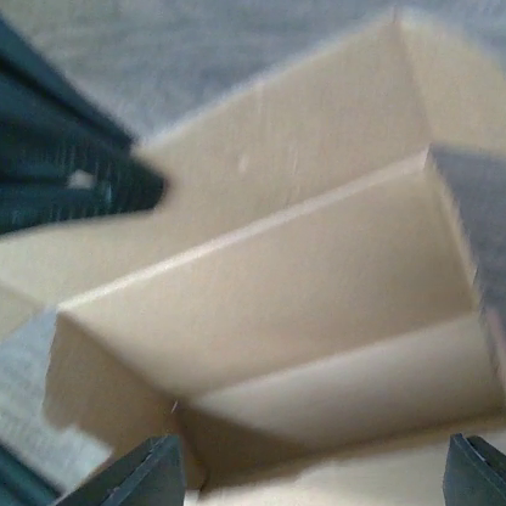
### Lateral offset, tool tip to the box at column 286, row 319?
left: 0.013 m

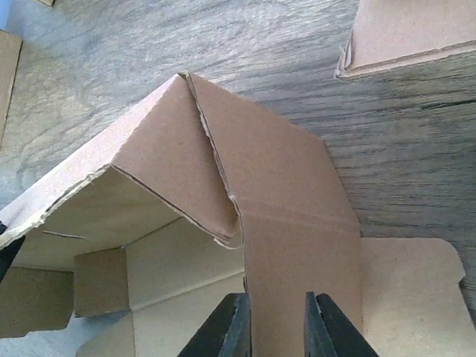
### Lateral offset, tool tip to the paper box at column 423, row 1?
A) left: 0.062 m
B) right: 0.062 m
B

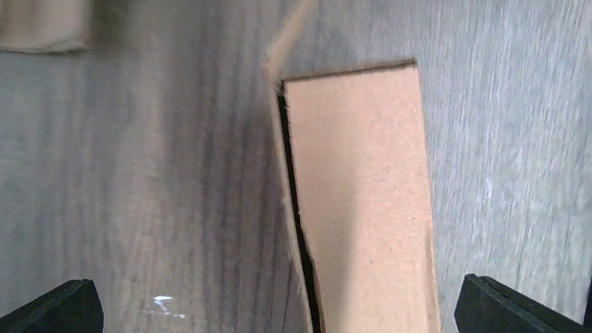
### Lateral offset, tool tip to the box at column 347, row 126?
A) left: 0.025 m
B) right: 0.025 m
B

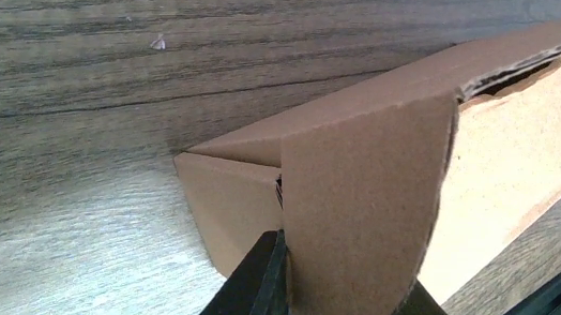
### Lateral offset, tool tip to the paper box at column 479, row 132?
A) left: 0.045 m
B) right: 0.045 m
B

